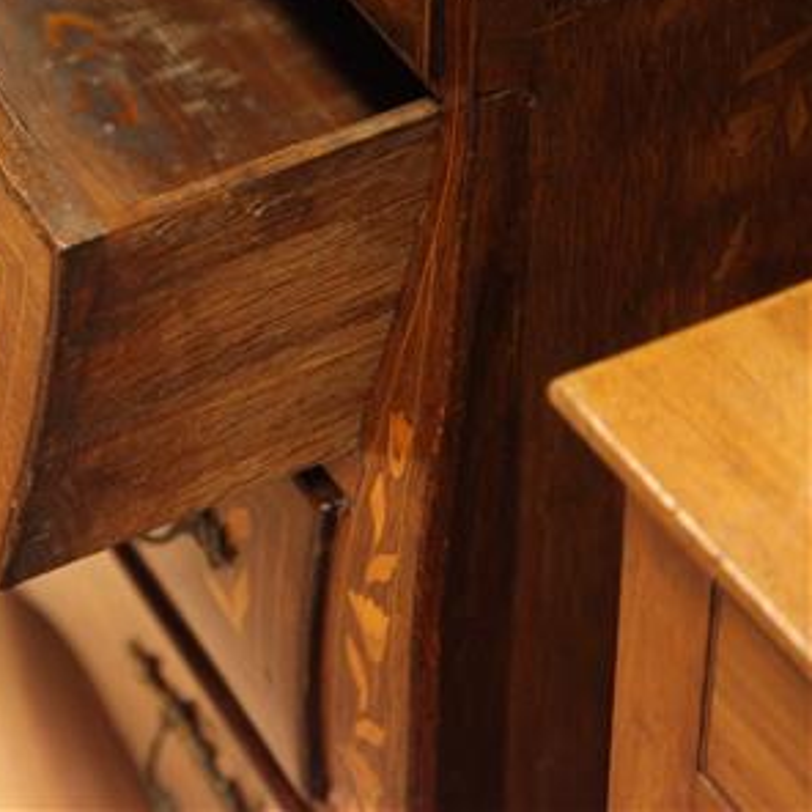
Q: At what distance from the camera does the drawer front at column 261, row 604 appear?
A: around 162.2 centimetres
